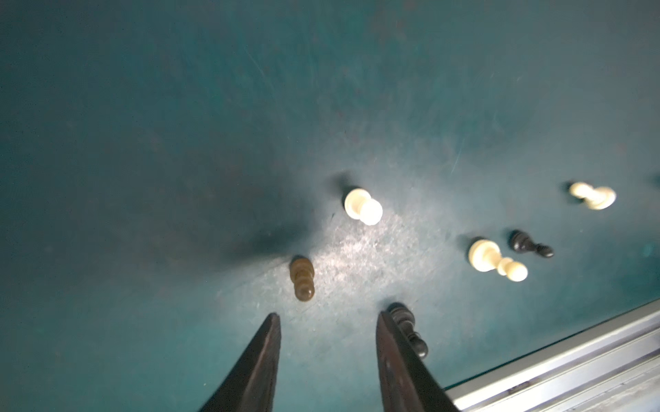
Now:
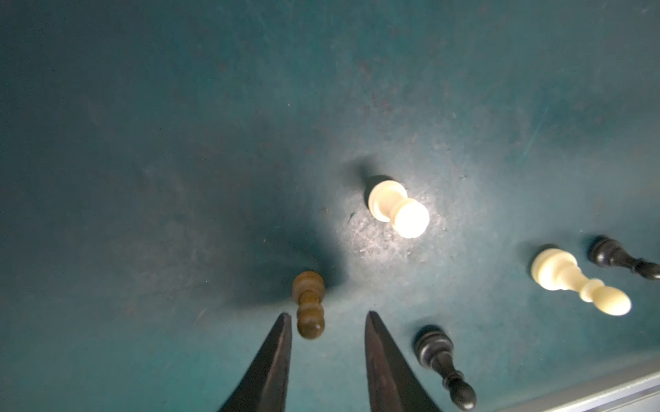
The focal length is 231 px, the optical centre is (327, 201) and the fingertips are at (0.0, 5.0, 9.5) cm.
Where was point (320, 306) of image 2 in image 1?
[311, 280]
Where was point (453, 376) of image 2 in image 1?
[412, 335]
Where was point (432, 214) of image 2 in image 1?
[391, 214]
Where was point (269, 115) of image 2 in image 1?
[274, 144]
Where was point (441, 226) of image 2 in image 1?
[399, 223]
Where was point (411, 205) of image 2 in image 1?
[371, 202]
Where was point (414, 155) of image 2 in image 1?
[375, 172]
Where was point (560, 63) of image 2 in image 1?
[469, 110]
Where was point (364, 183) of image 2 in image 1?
[341, 191]
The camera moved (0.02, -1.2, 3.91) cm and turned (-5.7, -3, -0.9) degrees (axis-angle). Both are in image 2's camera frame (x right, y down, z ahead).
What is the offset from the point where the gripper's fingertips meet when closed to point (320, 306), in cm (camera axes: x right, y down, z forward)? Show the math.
Match in image 1: (311, 280)
Lens distortion: small
With the camera's turn undone = (311, 280) rotated by (5.7, 3, 0.9) degrees = (322, 255)
Disparity in y = 255 - 306 = -51 px
Pixels from centre = 255 - 201 = 54 px
Depth = (focal length * move down - pixels from centre * move ahead) / disparity = (231 * (-1.2) - 54 * 3.91) / (-51) = (-277.2 - 211.14) / (-51) = -488.34 / (-51) = 9.6 cm
Right of the camera: about -0.3 cm
Down from the camera: about 4.1 cm
From the fingertips = (right, down, depth) - fingertips = (-0.3, 4.1, 9.6) - (0.0, 5.0, 9.5) = (-0.3, -0.9, 0.1) cm
Between the fingers? yes
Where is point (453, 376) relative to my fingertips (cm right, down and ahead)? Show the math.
Match in image 1: (412, 335)
Lens distortion: small
With the camera's turn undone = (412, 335) rotated by (5.7, 3, 0.9) degrees = (419, 310)
Disparity in y = 310 - 376 = -66 px
Pixels from centre = 310 - 201 = 109 px
Depth = (focal length * move down - pixels from centre * move ahead) / disparity = (231 * (-1.2) - 109 * 3.91) / (-66) = (-277.2 - 426.19) / (-66) = -703.39 / (-66) = 10.7 cm
Right of the camera: about 5.9 cm
Down from the camera: about 7.6 cm
From the fingertips = (right, down, depth) - fingertips = (5.9, 7.6, 10.7) - (0.0, 5.0, 9.5) = (5.9, 2.6, 1.2) cm
Between the fingers? no
